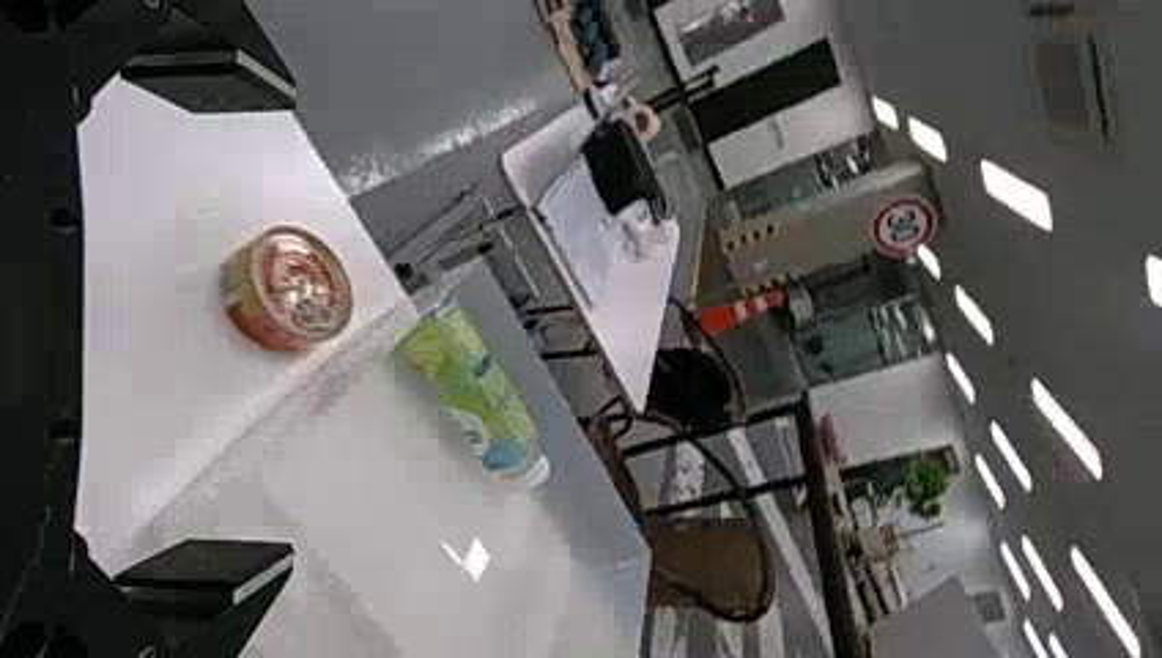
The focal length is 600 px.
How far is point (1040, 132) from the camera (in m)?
3.89
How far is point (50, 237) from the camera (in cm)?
8.1
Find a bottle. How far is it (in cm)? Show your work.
Pixel: (442, 349)
Edge pixels: (453, 421), (508, 380)
Span in pixels = √((508 - 453)² + (421 - 380)²) = 69 px
Real span ≈ 5.6 cm
Distance = focal length · real span / span in pixels = 600 · 5.6 / 69 = 48.7 cm
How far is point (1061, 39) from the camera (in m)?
3.17
